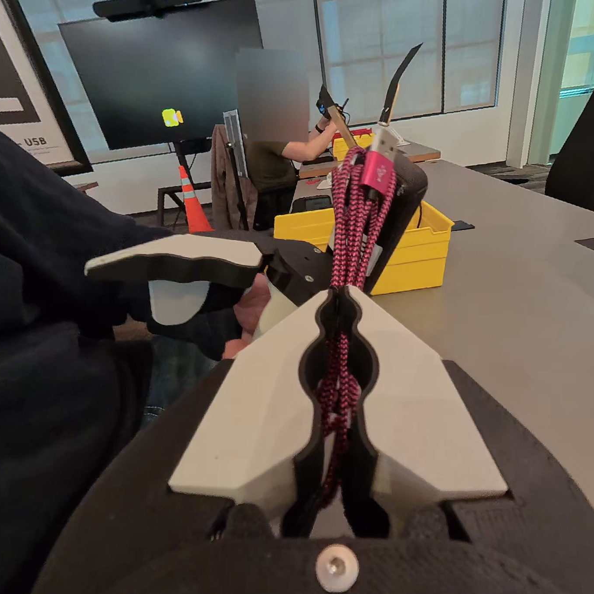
Can you estimate how far the grey table near x=551, y=339 is from point x=112, y=372? A rough figure will do. Tell me briefly.

About 48 cm apart.

Would the grey table near x=551, y=339 be more than 80 cm from the camera in this shot? True or false?

false

which one is more distant point x=389, y=76 or point x=112, y=372
Tell me briefly.

I'd go with point x=389, y=76.

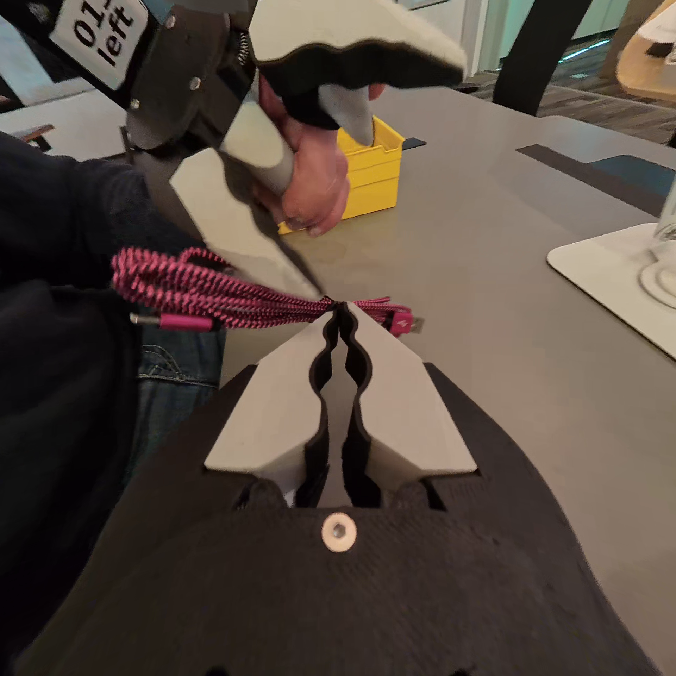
Can you estimate how far point x=277, y=244 is from point x=104, y=137? A rough figure will do. Tell me briefly.

About 550 cm apart.

Would point x=619, y=468 be more than 40 cm from the camera in this shot? True or false?

false

which one is more distant the yellow bin near x=369, y=183 or point x=104, y=137
Tell me briefly.

I'd go with point x=104, y=137.

